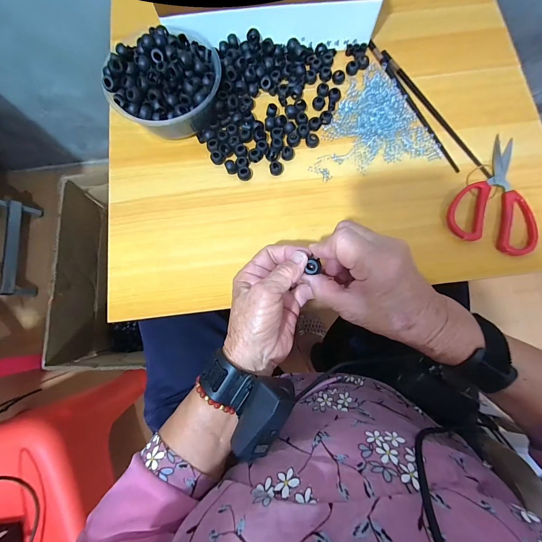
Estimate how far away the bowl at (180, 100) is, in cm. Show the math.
Edge pixels: (102, 81), (220, 81)
True span across the view ≈ 15.1 cm
Span in the image = 220 − 102 = 118 px
Focal length ≈ 270 px
Distance = focal length × true span ÷ span in the image = 270 × 15.1 ÷ 118 = 34.6 cm
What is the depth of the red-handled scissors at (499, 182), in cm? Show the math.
Edge pixels: (497, 135), (498, 250)
True span across the view ≈ 14.6 cm
Span in the image = √((498 − 497)² + (250 − 135)²) = 115 px
Distance = focal length × true span ÷ span in the image = 270 × 14.6 ÷ 115 = 34.3 cm
